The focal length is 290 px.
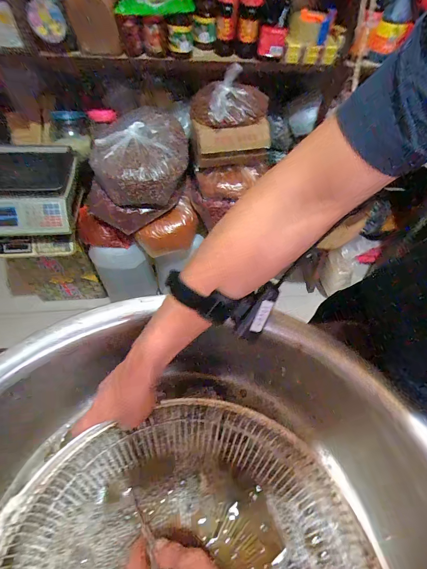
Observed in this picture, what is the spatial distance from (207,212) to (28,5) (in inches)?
27.06

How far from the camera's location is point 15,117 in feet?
3.45

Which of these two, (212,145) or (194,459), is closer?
(194,459)

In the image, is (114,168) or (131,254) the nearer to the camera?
(114,168)

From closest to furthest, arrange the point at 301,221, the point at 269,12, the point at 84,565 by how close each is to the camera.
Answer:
the point at 301,221, the point at 84,565, the point at 269,12

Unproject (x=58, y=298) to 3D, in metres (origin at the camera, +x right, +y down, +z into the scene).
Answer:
(-0.715, 0.065, 1.349)

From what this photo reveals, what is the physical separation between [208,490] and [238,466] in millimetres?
52

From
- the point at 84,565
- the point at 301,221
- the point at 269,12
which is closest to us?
the point at 301,221

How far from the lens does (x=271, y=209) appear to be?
0.865ft

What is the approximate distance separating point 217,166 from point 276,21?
1.256 ft

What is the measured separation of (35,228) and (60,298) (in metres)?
0.52

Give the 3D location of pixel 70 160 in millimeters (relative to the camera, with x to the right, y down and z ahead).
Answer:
(-463, -401, 947)

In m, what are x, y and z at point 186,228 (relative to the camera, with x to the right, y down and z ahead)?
(-0.095, -0.197, 1.020)

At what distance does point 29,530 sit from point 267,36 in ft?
3.67

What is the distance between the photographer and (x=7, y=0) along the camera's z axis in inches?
27.68

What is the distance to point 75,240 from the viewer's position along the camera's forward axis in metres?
0.98

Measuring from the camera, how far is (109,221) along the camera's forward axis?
37.02 inches

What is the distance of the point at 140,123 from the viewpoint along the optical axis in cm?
88.0

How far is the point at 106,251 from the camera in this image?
1.03 meters

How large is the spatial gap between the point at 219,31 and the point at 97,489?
1.10 metres

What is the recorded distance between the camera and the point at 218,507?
39.7cm

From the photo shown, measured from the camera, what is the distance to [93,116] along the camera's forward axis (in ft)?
3.19
